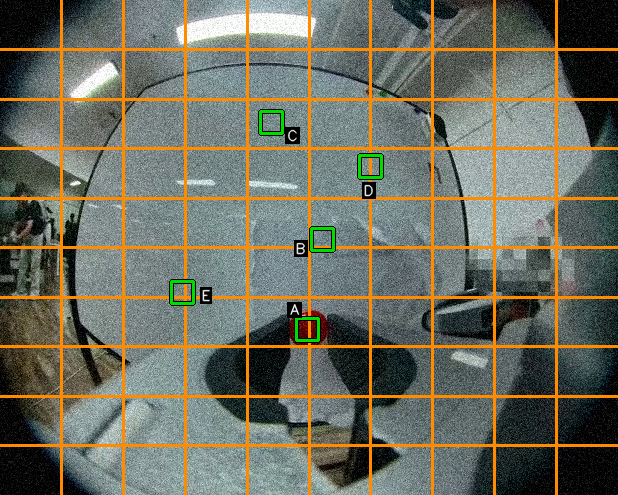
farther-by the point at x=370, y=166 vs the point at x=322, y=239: 0.057 m.
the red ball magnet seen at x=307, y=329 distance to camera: 0.099 m.
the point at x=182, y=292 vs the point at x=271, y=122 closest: The point at x=182, y=292.
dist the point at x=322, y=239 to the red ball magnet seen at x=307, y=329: 0.137 m.
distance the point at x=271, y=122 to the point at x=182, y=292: 0.370 m.
